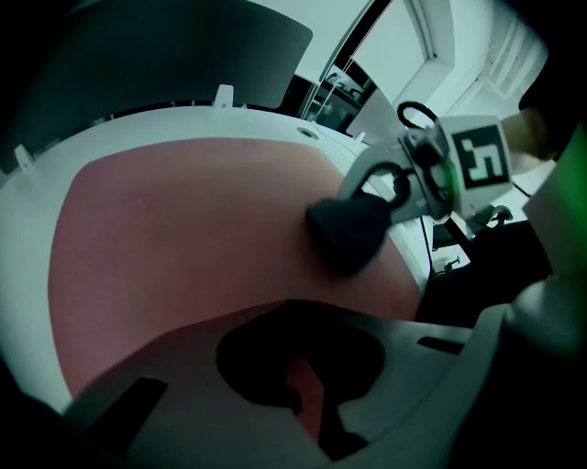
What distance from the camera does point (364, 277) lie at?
15.2 centimetres

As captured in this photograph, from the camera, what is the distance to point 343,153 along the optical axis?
35.7cm

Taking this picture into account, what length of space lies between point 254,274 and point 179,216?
0.268 ft

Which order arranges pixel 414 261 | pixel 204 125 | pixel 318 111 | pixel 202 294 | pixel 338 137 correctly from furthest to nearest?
1. pixel 318 111
2. pixel 338 137
3. pixel 414 261
4. pixel 204 125
5. pixel 202 294

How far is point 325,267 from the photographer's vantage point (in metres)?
0.135

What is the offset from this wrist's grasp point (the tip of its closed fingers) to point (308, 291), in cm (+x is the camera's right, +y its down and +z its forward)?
(0.6, -0.3, 0.5)

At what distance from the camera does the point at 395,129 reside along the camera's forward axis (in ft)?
1.993

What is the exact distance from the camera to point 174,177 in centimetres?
11.3

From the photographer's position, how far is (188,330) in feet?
0.260

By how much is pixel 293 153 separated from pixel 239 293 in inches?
9.33

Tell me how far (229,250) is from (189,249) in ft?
0.103

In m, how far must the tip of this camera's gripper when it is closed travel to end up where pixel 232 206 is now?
0.104

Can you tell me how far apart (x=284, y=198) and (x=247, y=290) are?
0.358 feet

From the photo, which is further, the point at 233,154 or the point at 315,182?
the point at 315,182

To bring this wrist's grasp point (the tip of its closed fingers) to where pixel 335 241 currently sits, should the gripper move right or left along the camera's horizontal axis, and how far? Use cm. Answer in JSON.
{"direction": "right", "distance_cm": 2.5}

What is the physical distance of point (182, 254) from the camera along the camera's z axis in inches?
3.43

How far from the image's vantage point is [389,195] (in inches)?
11.87

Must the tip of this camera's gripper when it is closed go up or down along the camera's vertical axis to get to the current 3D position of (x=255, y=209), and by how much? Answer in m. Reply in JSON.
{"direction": "up", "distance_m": 0.078}

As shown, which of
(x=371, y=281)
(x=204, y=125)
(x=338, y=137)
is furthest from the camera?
(x=338, y=137)

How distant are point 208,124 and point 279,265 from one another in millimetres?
273

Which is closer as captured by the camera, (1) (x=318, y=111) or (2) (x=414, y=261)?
(2) (x=414, y=261)

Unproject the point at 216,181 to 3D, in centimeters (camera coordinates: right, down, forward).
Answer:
(-8.1, -5.5, 13.2)

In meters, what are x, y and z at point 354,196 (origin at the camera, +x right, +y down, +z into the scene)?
(0.067, -0.040, 0.141)

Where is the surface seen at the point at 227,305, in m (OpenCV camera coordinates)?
(-0.045, 0.050, 0.085)

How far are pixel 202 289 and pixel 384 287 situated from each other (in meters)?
0.204

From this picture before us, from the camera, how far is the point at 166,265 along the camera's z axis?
0.256 feet

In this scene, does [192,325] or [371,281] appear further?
[371,281]
